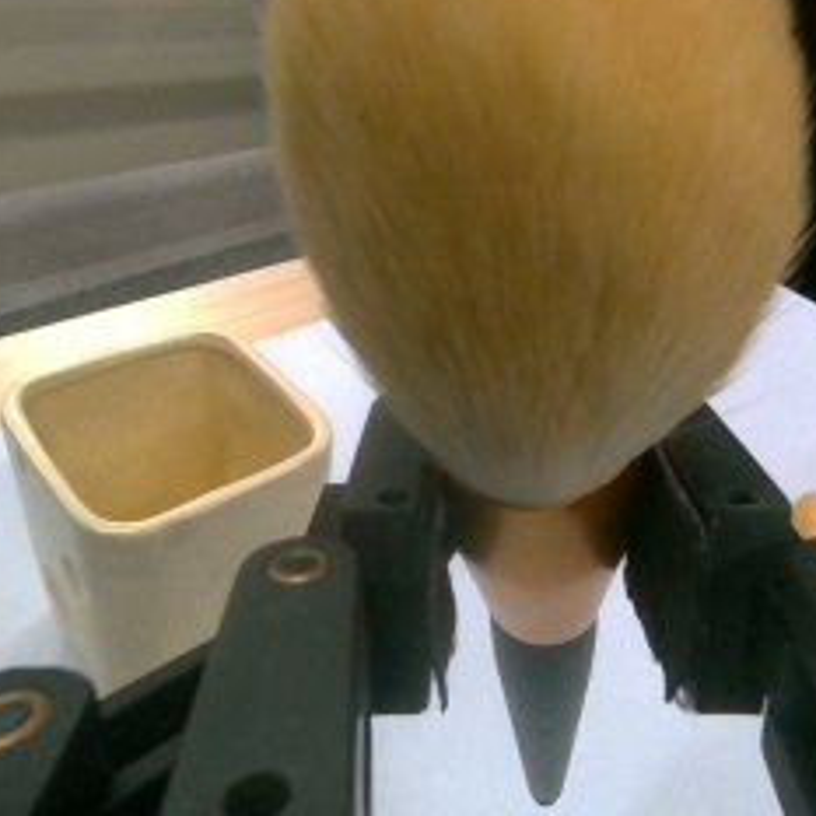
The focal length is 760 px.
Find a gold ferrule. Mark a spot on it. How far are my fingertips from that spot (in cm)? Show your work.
Where the fingertips would meet: at (528, 446), depth ~ 11.4 cm
Gold ferrule: at (541, 551), depth ~ 8.8 cm
Ahead = object depth - fingertip depth = 8.8 - 11.4 = -2.6 cm
Right of the fingertips ~ -0.1 cm
Down from the fingertips ~ 1.1 cm
Distance = sqrt(ahead**2 + right**2 + down**2) = sqrt((-2.6)**2 + (-0.1)**2 + 1.1**2) = 2.8 cm
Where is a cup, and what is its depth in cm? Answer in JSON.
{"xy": [169, 443], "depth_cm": 28.9}
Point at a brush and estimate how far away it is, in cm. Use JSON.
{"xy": [541, 124], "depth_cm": 5.2}
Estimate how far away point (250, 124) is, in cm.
167.5
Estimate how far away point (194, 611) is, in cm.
23.2
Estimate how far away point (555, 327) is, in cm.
6.1
